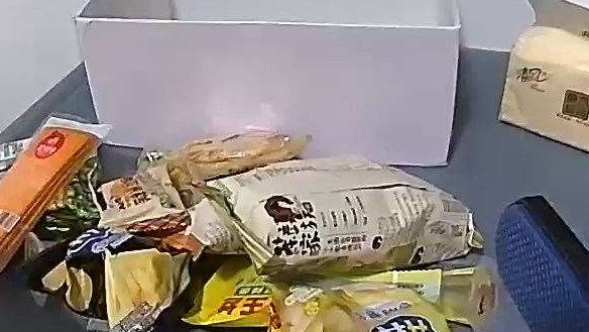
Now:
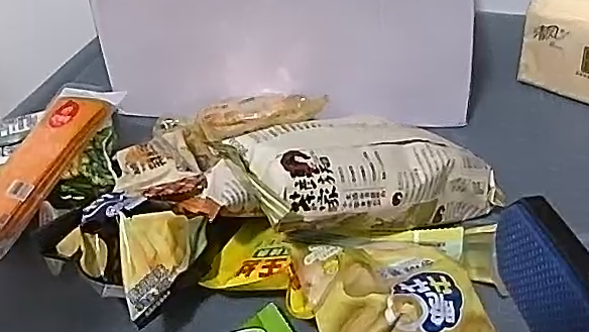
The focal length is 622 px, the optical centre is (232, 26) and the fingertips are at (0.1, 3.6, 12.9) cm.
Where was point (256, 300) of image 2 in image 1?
out of view
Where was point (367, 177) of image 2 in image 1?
[348, 222]
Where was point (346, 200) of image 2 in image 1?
[327, 244]
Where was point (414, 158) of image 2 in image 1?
[394, 203]
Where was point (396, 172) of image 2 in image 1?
[377, 216]
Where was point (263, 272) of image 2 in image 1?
[245, 311]
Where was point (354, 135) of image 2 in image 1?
[336, 179]
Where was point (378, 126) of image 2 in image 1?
[360, 169]
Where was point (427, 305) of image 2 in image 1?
out of view
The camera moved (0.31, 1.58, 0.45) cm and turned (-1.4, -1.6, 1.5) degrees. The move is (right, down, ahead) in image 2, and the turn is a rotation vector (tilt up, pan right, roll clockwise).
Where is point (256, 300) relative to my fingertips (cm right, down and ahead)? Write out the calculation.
Same point in image 1: out of view, so can't triangulate
Depth by eye ~ 33.0 cm
Right of the camera ~ 1.4 cm
Down from the camera ~ 15.6 cm
From the fingertips = (right, down, depth) - fingertips = (1.4, 15.6, 33.0) - (0.1, 3.6, 12.9) = (1.3, 12.0, 20.1) cm
Between the fingers? no
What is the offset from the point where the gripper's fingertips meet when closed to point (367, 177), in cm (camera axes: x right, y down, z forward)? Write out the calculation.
Same point in image 1: (348, 222)
Lens distortion: too large to triangulate
Depth by eye ~ 30.2 cm
Right of the camera ~ 6.8 cm
Down from the camera ~ 7.6 cm
From the fingertips = (right, down, depth) - fingertips = (6.8, 7.6, 30.2) - (0.1, 3.6, 12.9) = (6.7, 4.0, 17.3) cm
Between the fingers? no
